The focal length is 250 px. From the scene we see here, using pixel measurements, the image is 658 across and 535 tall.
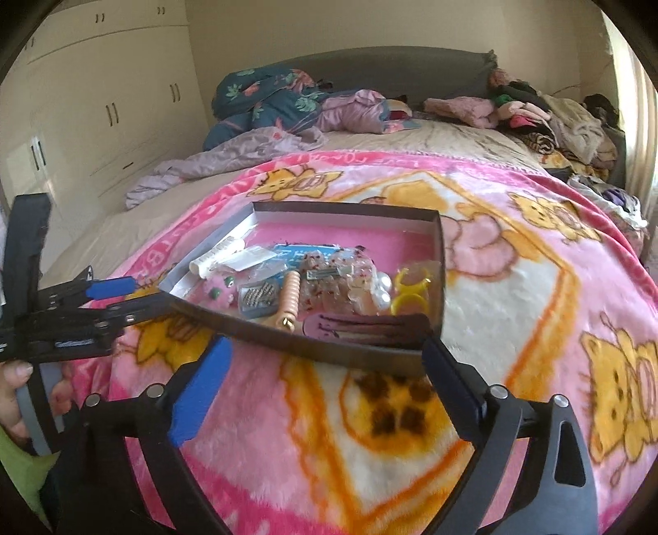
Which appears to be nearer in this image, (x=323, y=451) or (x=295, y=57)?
(x=323, y=451)

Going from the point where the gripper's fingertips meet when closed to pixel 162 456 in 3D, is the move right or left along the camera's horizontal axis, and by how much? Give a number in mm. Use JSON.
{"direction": "left", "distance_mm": 44}

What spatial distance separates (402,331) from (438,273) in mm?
77

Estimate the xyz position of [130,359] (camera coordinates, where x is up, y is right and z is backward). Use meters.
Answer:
(-0.105, -0.232, -0.219)

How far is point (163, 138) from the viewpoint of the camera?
74.11 inches

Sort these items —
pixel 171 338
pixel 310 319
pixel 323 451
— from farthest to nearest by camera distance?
pixel 171 338, pixel 310 319, pixel 323 451

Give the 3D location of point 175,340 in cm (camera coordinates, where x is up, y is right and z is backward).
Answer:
(-7.9, -17.1, -24.2)

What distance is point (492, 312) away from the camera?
0.707 ft

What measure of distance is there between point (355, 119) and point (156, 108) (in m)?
2.071

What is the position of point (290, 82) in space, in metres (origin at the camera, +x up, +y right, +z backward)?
(1.035, -0.198, -1.101)

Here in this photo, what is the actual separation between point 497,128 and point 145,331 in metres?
1.890

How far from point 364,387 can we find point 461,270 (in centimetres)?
18.2

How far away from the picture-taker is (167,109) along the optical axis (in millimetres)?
1782

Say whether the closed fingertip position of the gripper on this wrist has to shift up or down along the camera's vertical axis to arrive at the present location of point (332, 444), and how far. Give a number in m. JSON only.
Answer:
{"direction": "down", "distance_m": 0.093}

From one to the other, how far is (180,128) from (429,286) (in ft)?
9.449

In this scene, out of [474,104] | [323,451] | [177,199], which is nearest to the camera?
[323,451]

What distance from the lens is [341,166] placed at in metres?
0.607

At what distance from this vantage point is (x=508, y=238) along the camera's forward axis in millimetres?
304

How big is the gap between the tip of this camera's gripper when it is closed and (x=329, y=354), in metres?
0.066

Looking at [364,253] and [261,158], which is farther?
[261,158]

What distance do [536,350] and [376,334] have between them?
16.0 cm

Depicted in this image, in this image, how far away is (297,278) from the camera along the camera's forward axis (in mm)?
256

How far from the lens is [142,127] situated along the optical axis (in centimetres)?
159.3

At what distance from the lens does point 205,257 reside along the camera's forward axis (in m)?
0.283

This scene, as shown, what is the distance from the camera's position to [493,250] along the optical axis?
0.288m

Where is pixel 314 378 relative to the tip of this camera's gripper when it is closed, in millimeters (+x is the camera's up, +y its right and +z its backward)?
(-53, -11, -68)

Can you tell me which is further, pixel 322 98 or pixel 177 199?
pixel 322 98
